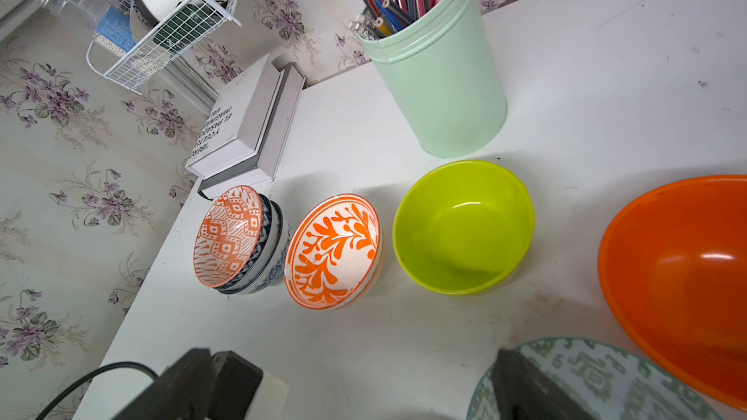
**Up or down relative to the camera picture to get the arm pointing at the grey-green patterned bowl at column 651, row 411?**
down

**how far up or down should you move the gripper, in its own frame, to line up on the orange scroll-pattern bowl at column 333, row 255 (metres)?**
down: 0.132

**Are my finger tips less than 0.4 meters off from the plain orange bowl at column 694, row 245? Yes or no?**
Yes.

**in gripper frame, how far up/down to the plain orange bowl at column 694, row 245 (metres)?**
down: 0.024

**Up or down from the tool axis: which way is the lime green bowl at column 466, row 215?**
down

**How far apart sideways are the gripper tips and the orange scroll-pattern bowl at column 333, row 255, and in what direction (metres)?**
left: 0.017

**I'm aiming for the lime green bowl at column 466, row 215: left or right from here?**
right

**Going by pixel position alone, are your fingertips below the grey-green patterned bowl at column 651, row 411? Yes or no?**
No.

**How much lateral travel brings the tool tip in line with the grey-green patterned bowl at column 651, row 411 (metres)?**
right: 0.155

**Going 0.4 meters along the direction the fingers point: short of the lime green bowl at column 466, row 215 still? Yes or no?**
No.

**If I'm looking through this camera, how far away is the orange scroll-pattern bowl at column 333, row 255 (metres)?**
0.352

